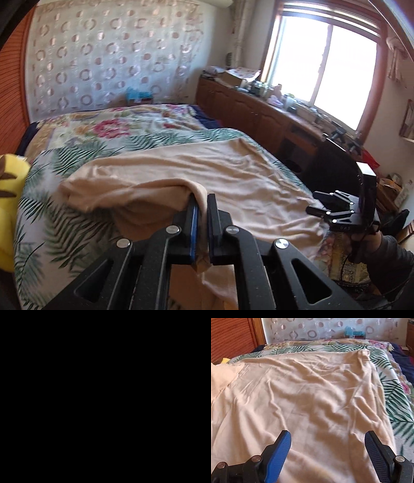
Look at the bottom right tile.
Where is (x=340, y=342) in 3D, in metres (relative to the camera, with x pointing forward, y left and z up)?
(1.164, -0.257, 0.565)

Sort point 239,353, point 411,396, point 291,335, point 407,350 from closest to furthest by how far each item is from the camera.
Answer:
point 411,396 < point 239,353 < point 407,350 < point 291,335

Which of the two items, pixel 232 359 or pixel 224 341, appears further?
pixel 224 341

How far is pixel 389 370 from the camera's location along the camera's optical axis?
237mm

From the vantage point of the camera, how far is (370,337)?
5.303ft

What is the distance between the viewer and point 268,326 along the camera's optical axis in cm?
189.1

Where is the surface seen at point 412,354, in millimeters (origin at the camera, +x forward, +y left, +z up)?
(1302, -1321, 620)

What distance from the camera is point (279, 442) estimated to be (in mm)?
98

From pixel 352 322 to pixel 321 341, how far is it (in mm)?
773

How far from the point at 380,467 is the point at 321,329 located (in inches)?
79.95

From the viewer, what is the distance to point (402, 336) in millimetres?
1432

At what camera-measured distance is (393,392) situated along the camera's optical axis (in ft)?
0.629

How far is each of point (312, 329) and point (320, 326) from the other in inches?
5.80

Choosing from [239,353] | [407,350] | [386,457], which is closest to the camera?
[386,457]

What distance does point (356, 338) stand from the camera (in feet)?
5.092

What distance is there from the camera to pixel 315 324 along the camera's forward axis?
5.682 ft

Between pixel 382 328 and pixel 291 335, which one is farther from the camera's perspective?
pixel 291 335

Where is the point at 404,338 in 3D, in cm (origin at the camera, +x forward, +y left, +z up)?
(143.4, -133.0, 93.6)

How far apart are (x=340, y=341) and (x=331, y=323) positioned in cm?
72.6

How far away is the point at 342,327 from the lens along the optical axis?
168.1cm

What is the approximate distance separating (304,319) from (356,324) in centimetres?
76.5

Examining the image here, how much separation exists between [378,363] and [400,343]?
6.092 feet
